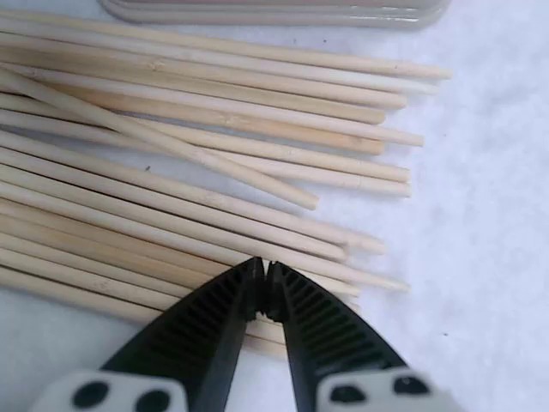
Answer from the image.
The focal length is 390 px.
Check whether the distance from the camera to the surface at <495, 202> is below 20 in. yes
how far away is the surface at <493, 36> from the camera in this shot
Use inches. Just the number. 7.0
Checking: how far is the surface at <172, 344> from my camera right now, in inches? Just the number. 3.6
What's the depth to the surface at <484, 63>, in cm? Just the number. 17.6
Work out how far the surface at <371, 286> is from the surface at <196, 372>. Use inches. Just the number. 3.7
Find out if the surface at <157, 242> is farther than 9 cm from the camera yes
